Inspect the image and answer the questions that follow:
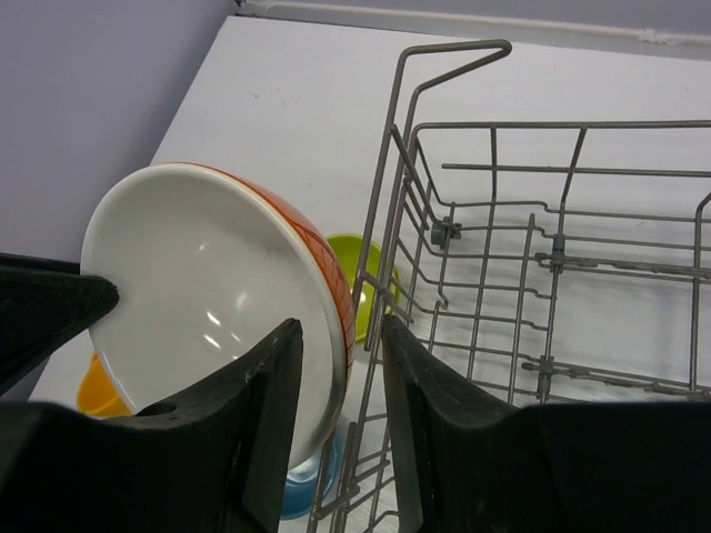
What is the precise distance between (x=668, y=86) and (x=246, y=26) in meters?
0.578

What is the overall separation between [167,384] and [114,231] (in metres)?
0.068

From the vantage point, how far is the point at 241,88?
2.110ft

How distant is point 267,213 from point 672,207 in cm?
43.2

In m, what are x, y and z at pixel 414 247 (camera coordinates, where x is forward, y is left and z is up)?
(0.483, -0.063, 0.025)

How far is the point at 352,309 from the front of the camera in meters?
0.150

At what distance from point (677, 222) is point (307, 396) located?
409 millimetres

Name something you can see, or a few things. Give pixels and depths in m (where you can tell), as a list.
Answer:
- lime bowl (372, 272)
- orange bowl (94, 394): 0.503 m
- orange outer band (331, 273)
- grey wire dish rack (444, 231)
- blue bowl (300, 489): 0.432 m

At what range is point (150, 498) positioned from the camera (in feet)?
0.165

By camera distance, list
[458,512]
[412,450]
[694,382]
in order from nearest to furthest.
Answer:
1. [458,512]
2. [412,450]
3. [694,382]

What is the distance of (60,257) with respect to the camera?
61.6cm

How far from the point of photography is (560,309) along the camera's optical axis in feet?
1.363

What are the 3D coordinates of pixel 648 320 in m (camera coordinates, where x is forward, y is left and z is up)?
(0.390, -0.261, -0.046)

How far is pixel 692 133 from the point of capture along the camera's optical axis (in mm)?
426

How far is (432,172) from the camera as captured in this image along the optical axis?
0.504 m

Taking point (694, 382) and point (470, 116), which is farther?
point (470, 116)

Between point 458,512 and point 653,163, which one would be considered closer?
point 458,512

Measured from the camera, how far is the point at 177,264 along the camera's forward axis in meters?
0.192
